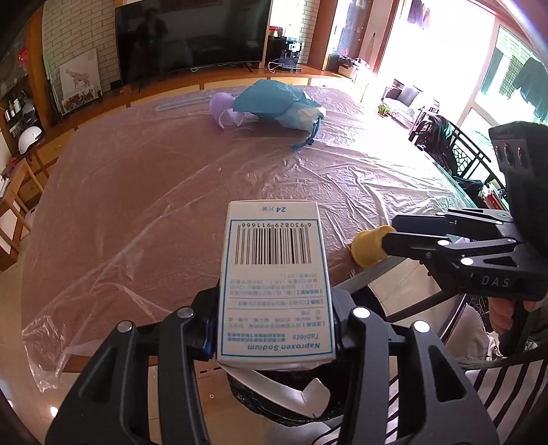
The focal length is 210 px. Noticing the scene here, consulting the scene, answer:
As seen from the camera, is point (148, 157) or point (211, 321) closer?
point (211, 321)

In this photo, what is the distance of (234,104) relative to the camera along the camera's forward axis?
23.6 centimetres

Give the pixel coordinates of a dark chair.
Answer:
[456, 147]

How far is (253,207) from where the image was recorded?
3.25 inches

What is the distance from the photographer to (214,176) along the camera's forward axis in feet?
0.692

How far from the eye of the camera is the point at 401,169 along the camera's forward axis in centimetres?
27.7

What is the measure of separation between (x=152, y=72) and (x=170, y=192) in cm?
172.4

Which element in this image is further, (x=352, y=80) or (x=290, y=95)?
(x=352, y=80)

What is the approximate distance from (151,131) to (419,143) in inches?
79.14

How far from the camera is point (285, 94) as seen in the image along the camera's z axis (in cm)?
23.7

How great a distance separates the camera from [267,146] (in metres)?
0.254

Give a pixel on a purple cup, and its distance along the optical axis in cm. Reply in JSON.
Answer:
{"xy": [221, 110], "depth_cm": 26.2}

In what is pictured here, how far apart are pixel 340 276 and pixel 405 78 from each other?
3822mm

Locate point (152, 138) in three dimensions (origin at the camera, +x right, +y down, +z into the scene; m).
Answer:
(-0.170, -0.122, 0.246)

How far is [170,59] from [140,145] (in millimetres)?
1622

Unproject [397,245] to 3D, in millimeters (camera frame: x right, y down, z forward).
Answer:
(100, 17, 145)

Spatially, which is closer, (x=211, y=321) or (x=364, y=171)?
(x=211, y=321)

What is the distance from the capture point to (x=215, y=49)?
1.248 metres

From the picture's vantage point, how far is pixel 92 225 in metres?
0.153
